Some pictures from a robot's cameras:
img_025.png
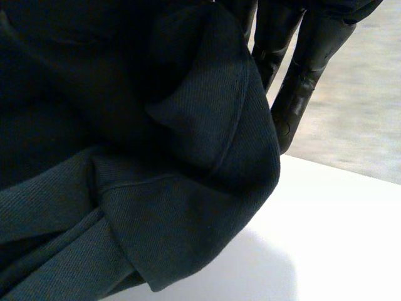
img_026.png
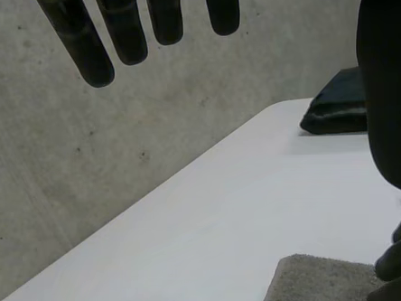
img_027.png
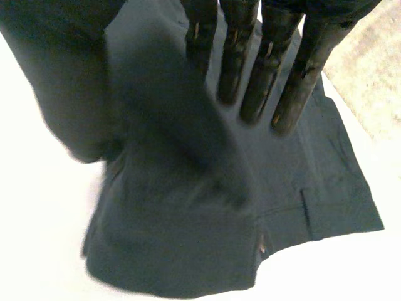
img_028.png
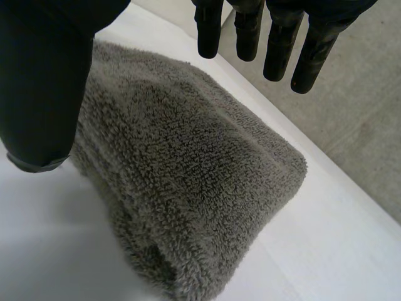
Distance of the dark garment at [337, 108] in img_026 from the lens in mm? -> 605 millimetres
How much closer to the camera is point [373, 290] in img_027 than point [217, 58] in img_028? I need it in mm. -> 539 millimetres
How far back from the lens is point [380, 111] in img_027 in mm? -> 519 millimetres
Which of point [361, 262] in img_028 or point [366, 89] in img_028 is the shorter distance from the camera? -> Point [361, 262] in img_028
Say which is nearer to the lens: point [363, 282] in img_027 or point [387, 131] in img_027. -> Point [363, 282] in img_027
